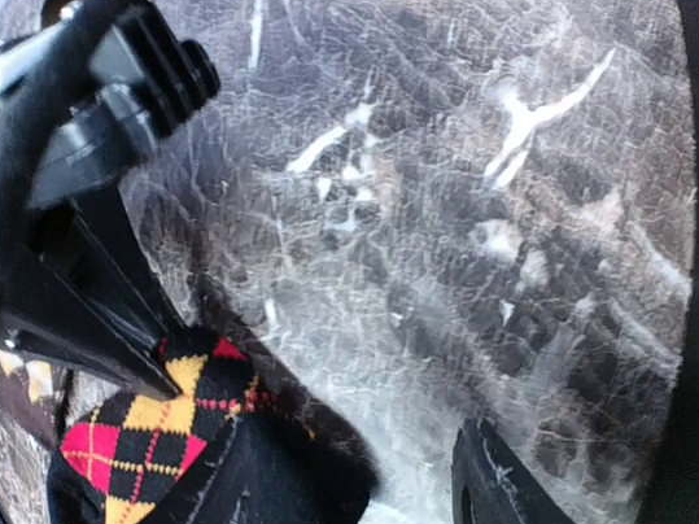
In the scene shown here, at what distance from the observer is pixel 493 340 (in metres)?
0.132

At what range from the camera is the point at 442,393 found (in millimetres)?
135

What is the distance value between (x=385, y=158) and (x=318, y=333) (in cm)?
6.5

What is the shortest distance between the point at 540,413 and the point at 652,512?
0.052 meters

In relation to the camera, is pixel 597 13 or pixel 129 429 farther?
pixel 129 429

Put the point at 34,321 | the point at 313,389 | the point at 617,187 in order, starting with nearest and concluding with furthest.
the point at 34,321
the point at 617,187
the point at 313,389

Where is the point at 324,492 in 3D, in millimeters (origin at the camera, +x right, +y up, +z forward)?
(-8, -72, 126)

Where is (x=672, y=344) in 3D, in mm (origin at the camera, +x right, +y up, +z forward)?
(101, -27, 113)

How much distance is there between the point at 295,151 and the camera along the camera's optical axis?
16.3 centimetres

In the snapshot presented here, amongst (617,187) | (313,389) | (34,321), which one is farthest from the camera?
(313,389)

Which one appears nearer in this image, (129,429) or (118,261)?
(118,261)

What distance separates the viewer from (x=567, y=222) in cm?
12.9

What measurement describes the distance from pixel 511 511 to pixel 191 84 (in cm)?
8.9

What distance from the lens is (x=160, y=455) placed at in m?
0.154

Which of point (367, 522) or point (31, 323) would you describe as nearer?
point (31, 323)

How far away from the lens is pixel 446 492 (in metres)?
0.130

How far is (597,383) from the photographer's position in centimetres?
12.0

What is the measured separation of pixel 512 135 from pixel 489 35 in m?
0.042

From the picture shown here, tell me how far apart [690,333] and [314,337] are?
0.407 feet

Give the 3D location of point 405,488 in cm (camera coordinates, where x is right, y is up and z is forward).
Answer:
(1.8, -7.6, 13.5)

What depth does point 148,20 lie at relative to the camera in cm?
6.1

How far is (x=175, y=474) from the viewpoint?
0.497 feet

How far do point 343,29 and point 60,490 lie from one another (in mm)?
247
